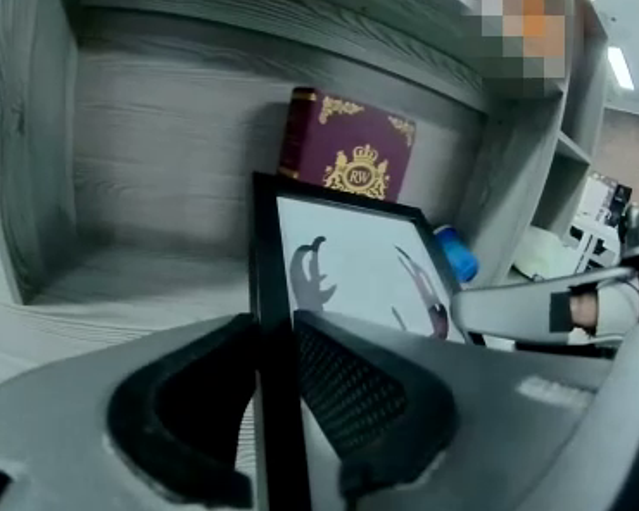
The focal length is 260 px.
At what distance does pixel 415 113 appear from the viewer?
1.103ft

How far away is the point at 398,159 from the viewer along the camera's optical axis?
0.30 metres

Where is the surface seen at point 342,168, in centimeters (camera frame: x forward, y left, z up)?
(27.0, -2.7, 9.2)

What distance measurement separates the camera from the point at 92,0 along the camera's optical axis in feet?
0.37

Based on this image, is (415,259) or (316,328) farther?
(415,259)

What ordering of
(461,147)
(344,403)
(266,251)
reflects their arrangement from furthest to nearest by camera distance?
(461,147)
(266,251)
(344,403)

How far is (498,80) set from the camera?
0.33 m

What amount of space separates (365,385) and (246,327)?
0.161 ft

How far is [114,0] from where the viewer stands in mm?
123

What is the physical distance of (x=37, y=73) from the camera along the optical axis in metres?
0.10

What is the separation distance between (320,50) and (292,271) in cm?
26.4

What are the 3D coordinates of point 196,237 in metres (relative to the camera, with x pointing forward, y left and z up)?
(0.308, 0.155, 0.019)

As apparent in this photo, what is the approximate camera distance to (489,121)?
15.48 inches

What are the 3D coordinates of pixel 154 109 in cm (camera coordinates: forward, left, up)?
(21.0, 17.2, 15.0)

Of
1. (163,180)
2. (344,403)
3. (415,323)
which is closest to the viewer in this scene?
(344,403)

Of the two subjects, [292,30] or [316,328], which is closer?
[316,328]

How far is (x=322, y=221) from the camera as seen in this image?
0.15 m

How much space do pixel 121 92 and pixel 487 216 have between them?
0.56 meters

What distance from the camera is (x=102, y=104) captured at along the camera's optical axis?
0.18 meters

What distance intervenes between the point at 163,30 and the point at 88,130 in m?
0.14

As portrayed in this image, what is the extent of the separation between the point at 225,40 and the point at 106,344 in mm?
315

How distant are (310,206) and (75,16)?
0.29m

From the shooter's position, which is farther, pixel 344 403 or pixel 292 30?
pixel 292 30
